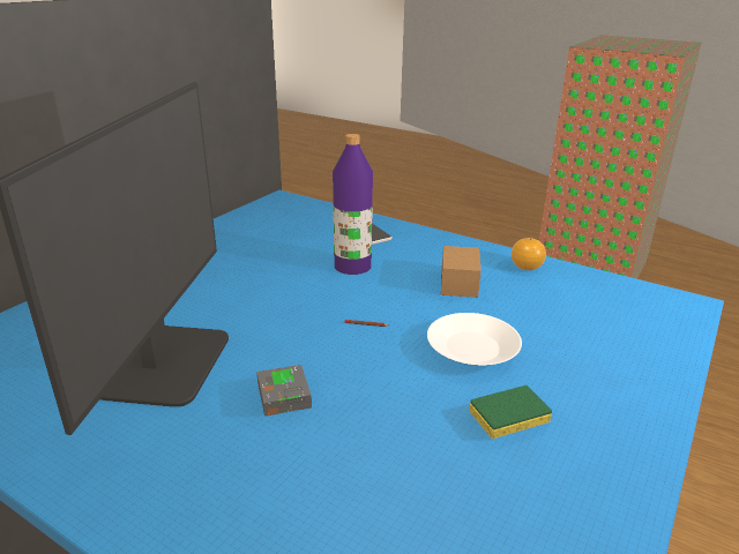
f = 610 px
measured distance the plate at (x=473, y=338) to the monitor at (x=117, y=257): 65 centimetres
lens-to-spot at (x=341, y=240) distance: 137 centimetres
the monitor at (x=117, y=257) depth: 88 centimetres
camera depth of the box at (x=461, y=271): 129 centimetres
